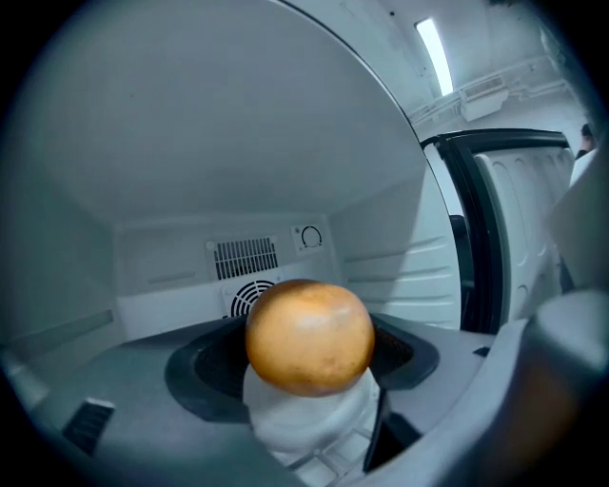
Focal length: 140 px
- Which is the more distant of the point at (216, 288) and the point at (262, 114)?
- It's the point at (216, 288).
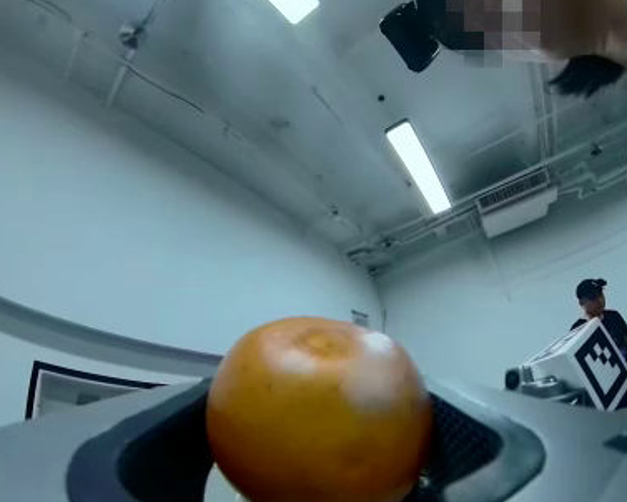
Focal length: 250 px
- Which is the more distant of the point at (293, 70) and the round orange fruit at pixel (316, 416)?
- It's the point at (293, 70).
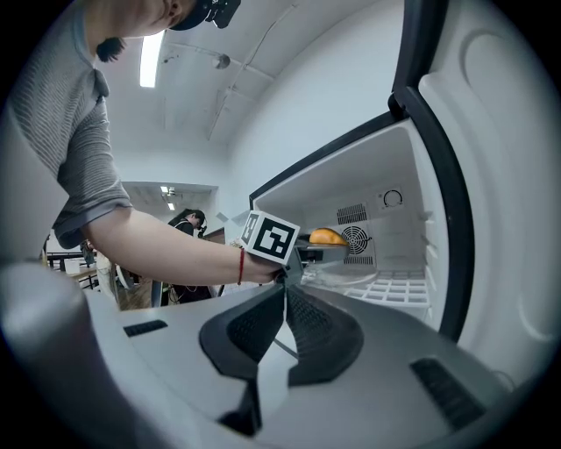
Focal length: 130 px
- Which is the more distant of the shelf at pixel (400, 287) and the point at (260, 159)?
- It's the point at (260, 159).
